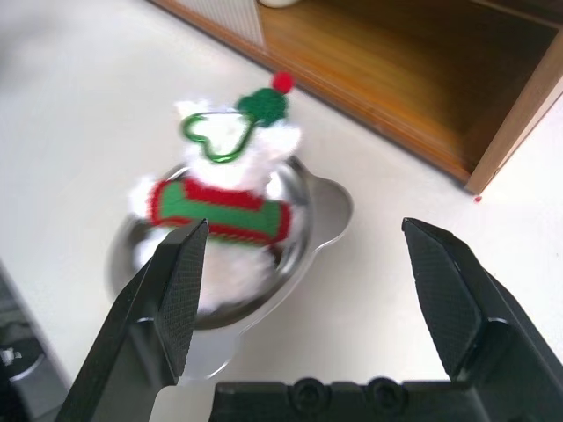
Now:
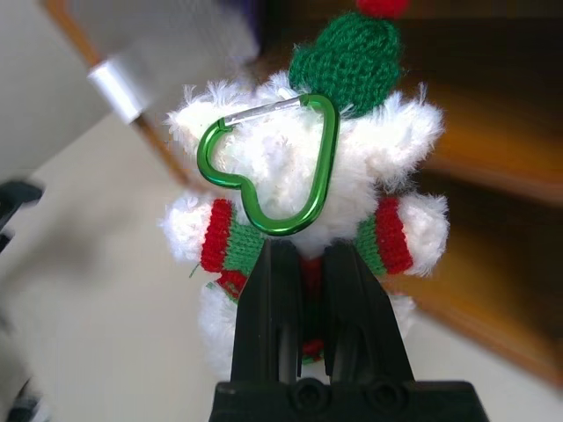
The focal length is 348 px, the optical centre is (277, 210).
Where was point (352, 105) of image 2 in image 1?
moved
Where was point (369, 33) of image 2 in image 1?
moved
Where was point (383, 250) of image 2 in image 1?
on the gripper
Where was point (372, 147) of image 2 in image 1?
moved
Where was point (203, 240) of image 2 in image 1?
moved
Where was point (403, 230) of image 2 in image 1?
moved
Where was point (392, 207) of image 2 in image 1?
moved
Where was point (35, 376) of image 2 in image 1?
out of view
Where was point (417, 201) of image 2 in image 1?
moved
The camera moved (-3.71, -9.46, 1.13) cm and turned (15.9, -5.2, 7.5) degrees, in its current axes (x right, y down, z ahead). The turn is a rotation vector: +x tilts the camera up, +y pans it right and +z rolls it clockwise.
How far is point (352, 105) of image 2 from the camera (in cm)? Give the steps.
Match in image 1: it moved, so can't triangulate
Estimated depth ≈ 8.6 cm
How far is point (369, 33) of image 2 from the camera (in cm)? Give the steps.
Match in image 1: it moved, so can't triangulate
Estimated depth ≈ 8.2 cm
